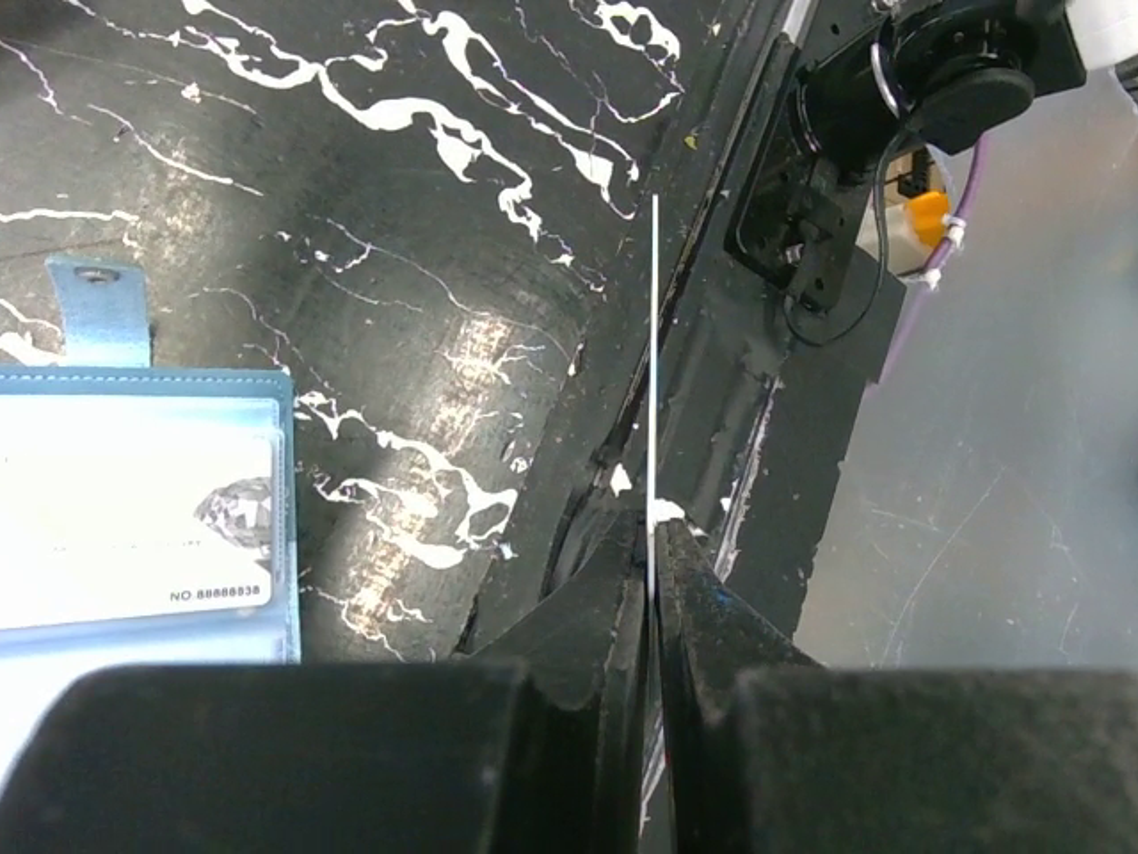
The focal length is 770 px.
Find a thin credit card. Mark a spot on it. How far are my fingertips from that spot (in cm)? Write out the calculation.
Where the fingertips would meet: at (651, 526), depth ≈ 14.9 cm
Thin credit card: at (82, 529), depth ≈ 22.6 cm
Ahead = object depth − fingertip depth = 22.6 − 14.9 = 7.7 cm
Right of the fingertips ≈ -17.0 cm
Down from the fingertips ≈ 1.1 cm
Distance = √(ahead² + right² + down²) = √(7.7² + (-17.0)² + 1.1²) = 18.7 cm
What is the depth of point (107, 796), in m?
0.030
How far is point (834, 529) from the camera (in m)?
0.392
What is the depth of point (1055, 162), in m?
0.525
